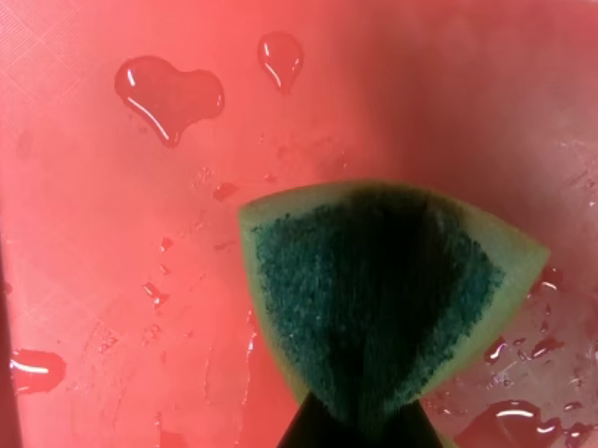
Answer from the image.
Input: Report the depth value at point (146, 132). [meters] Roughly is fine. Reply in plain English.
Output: Measured from the camera, point (146, 132) is 0.14 m away.
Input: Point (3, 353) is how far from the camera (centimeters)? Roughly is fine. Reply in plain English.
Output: From the lens, point (3, 353) is about 16 cm away.
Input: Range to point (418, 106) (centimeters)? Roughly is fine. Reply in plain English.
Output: The range from the camera to point (418, 106) is 15 cm.
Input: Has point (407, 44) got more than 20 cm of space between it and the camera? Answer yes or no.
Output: no
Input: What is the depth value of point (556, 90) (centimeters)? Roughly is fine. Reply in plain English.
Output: Measured from the camera, point (556, 90) is 15 cm away.
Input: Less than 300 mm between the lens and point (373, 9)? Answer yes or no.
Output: yes
